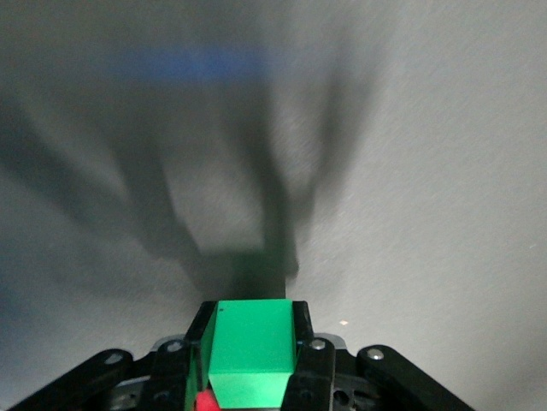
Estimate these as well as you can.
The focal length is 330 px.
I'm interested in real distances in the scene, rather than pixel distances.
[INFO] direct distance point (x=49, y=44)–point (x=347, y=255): 138 mm
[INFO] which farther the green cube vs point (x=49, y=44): the green cube
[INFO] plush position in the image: not in view
